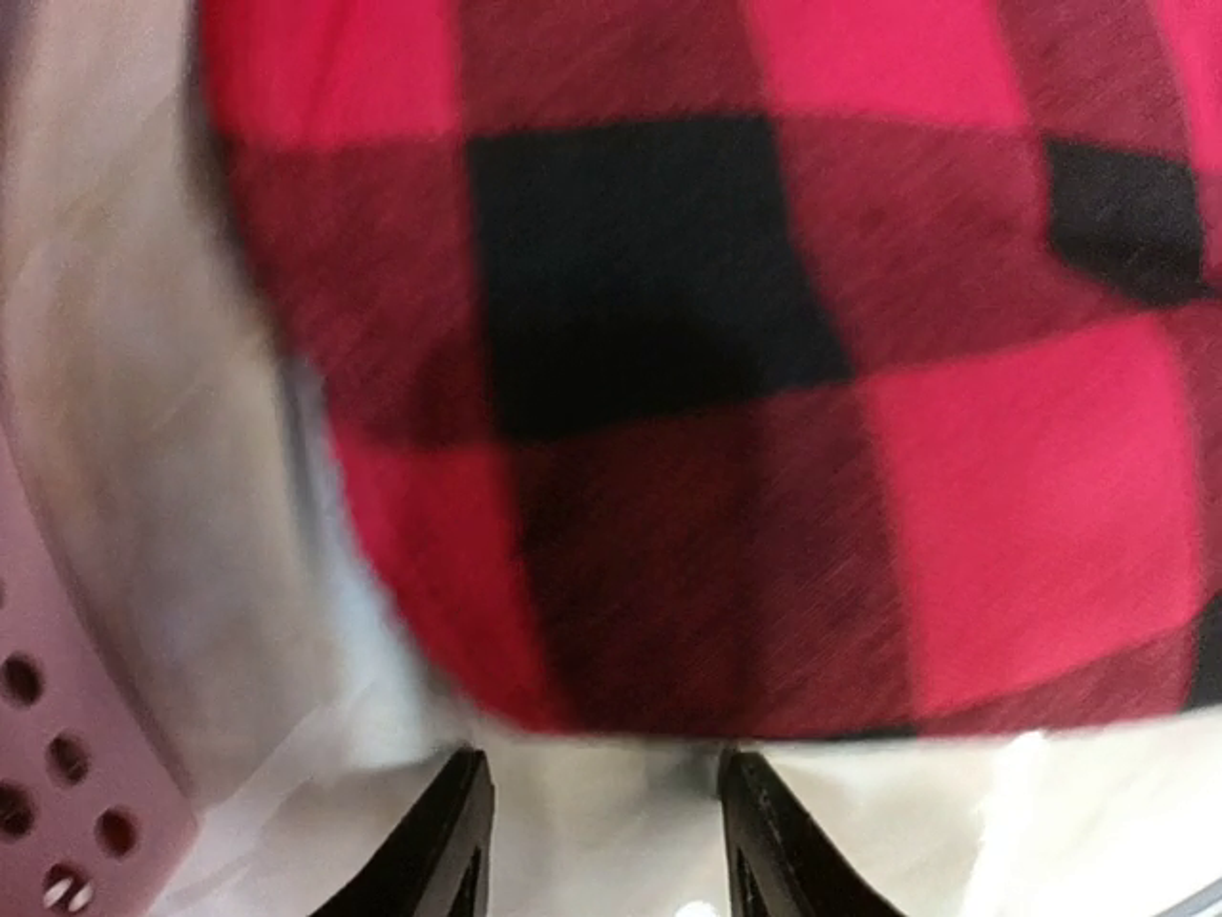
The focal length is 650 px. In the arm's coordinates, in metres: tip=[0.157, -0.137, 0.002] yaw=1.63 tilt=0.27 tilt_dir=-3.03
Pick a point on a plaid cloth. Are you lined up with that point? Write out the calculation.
Plaid cloth: pixel (766, 342)
Where the gripper would land: (608, 781)
Gap right in the image ≈ 0.019 m
Gap up in the image ≈ 0.067 m
Image right, in the arm's axes = (cos(yaw), sin(yaw)) = (cos(1.63), sin(1.63)) = (-0.059, 0.998)
Image up, in the arm's axes = (-sin(yaw), cos(yaw)) = (-0.998, -0.059)
Move = gap right × image right + gap up × image up = 0.019 × (-0.059, 0.998) + 0.067 × (-0.998, -0.059) = (-0.068, 0.015) m
Target = tip + move = (0.157, -0.137) + (-0.068, 0.015) = (0.089, -0.122) m
Length of the move = √((-0.068)² + 0.015²) = 0.070 m
Lined up (within 0.02 m)? 0.070 ≥ 0.02, so no
